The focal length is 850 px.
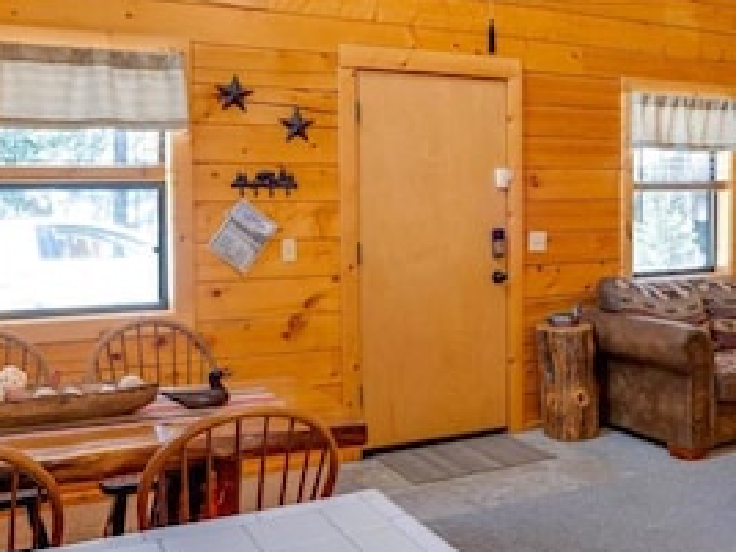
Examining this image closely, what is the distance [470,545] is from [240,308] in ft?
5.32

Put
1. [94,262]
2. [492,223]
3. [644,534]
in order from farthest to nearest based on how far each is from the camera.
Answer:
1. [492,223]
2. [94,262]
3. [644,534]

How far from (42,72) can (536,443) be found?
10.2ft

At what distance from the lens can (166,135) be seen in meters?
4.08

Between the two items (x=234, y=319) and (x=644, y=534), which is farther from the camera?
(x=234, y=319)

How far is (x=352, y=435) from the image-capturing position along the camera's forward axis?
2533 mm

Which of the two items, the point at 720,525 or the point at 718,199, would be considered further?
the point at 718,199

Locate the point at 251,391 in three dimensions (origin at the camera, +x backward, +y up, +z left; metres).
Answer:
(-3.06, -0.39, 0.39)

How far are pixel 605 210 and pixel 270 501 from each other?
121 inches

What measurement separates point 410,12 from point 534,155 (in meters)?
1.10

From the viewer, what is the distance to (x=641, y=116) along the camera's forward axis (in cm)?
513

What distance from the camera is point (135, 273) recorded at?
13.5 ft

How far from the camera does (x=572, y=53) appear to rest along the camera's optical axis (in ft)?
16.2

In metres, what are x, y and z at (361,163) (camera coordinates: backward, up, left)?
(-4.47, 0.60, 0.03)

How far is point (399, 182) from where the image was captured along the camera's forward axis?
15.0 feet

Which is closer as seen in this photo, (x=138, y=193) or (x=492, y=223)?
(x=138, y=193)

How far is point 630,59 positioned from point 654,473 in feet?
8.27

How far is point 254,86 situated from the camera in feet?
13.8

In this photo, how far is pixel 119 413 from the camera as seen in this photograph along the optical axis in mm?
2675

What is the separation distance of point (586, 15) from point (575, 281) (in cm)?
162

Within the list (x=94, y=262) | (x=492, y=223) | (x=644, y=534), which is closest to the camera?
(x=644, y=534)

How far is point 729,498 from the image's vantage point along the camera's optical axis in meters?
3.77

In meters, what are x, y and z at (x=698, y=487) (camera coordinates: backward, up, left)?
(-3.93, -0.98, -1.55)
